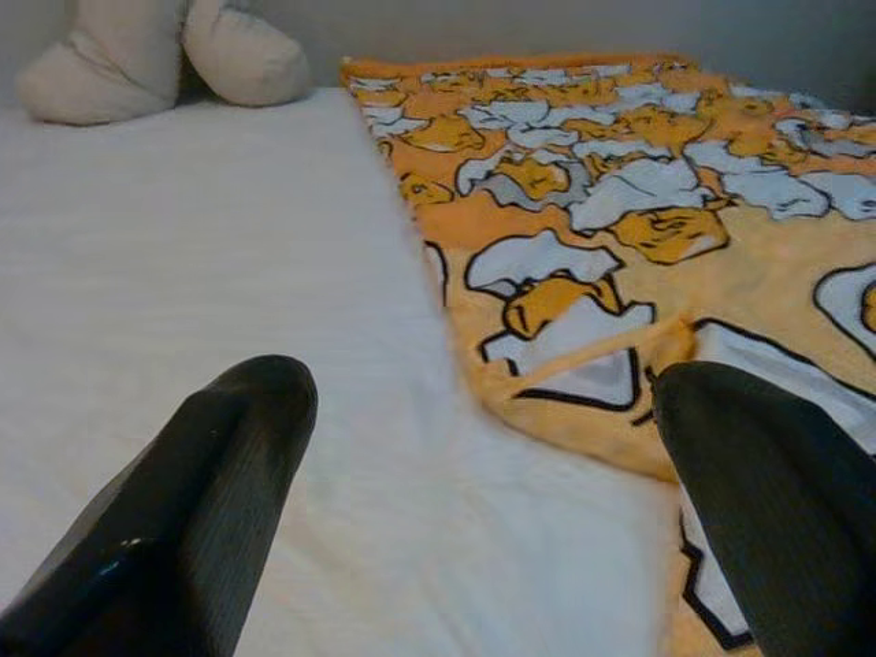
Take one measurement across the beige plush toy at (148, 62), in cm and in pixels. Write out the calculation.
Actual size ≈ 42.1 cm
Opposite edges: (34, 62), (305, 62)
Size in the image = 305 - 34 = 271 px
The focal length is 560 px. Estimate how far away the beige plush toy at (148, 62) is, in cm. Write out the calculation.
Depth = focal length · actual size / size in the image = 560 · 42.1 / 271 = 87.0 cm
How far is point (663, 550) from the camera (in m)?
0.277
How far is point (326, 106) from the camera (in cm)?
95.4
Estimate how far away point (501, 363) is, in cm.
37.5
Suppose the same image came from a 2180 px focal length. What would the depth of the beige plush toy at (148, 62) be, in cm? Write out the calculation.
Depth = focal length · actual size / size in the image = 2180 · 42.1 / 271 = 338.7 cm
